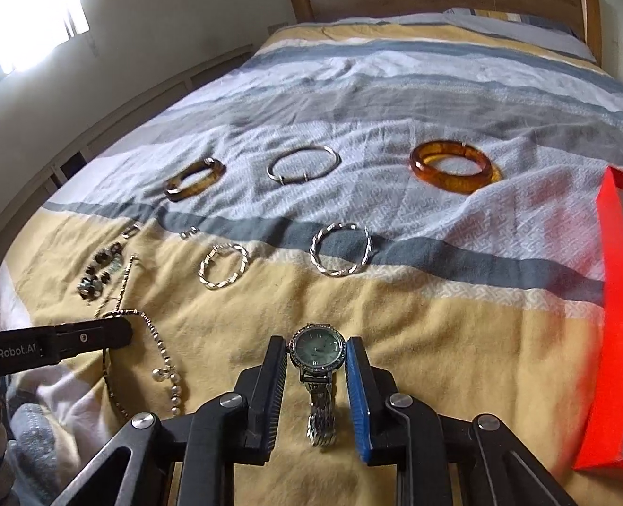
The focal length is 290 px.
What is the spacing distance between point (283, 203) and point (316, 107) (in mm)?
230

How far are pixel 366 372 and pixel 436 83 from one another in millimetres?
484

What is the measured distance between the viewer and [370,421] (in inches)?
2.61

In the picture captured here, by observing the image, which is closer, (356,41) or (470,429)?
(470,429)

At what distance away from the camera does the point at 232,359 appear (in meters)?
0.141

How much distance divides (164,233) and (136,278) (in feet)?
0.230

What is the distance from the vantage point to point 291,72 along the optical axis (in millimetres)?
680

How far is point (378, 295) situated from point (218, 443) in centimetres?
11.4

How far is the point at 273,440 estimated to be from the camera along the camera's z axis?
0.228 ft

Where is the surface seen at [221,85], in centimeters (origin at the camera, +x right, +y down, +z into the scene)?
(-30.6, -57.7, 84.5)

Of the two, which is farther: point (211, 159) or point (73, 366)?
point (211, 159)

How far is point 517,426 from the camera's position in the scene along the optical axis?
86 millimetres

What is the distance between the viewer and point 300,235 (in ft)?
0.655

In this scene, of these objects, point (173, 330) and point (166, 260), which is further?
point (166, 260)

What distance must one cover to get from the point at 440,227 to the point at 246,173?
197 millimetres

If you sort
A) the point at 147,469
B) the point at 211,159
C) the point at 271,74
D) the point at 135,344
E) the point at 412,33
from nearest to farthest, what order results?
the point at 147,469
the point at 135,344
the point at 211,159
the point at 271,74
the point at 412,33

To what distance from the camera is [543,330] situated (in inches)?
4.35

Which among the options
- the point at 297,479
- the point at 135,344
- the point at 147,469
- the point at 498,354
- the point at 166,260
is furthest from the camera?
the point at 166,260

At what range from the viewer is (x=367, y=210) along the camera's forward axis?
0.658 ft

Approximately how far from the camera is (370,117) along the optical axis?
1.046ft

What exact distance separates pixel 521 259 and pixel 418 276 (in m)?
0.069

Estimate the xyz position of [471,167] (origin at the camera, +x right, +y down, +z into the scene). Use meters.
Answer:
(0.138, -0.077, 0.219)

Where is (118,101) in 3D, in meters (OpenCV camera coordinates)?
(-0.965, -0.780, 1.085)
